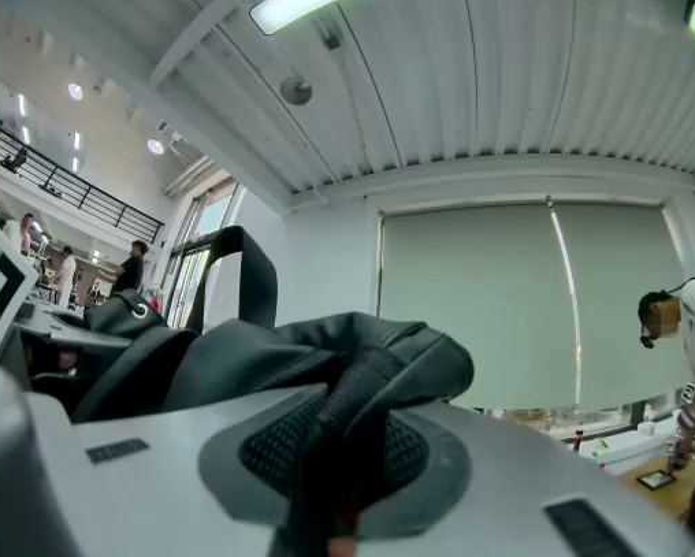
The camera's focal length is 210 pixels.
<question>At what distance from the camera does the spot at pixel (427, 226) appear? In metres, please. Reply in plain English.</question>
<answer>2.68m, roughly.</answer>
<question>The spot at pixel (437, 159) is how far from the spot at pixel (386, 126)? In metres, please. Reply in plain English.</question>
<answer>Approximately 0.84m.</answer>
<question>What distance is the spot at pixel (398, 279) from the camera at? In metres, please. Reply in plain English.</question>
<answer>Approximately 2.58m.</answer>
